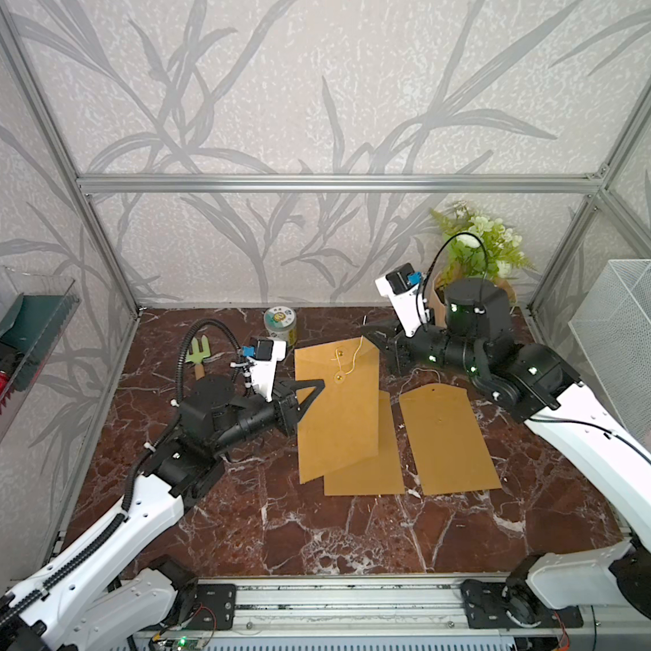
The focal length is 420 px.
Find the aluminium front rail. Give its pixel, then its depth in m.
(292, 608), 0.764 m
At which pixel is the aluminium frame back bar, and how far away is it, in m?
(553, 183), 0.955 m
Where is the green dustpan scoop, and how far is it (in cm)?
(16, 351), 67.8 cm
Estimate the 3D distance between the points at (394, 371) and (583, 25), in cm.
73.2
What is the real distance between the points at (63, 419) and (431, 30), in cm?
108.3
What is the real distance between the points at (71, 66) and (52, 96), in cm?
7.7
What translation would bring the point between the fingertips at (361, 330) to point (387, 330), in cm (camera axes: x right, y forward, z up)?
3.0, -7.0, -0.2
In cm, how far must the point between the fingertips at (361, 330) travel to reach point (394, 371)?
10.6
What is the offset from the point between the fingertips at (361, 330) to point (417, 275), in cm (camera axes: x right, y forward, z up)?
5.9, -12.4, 6.8
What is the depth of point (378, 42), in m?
0.77
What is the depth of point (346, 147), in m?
0.92
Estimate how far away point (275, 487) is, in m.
0.89
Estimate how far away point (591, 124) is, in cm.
88.3
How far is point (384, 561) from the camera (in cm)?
80.1
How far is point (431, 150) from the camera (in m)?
0.93
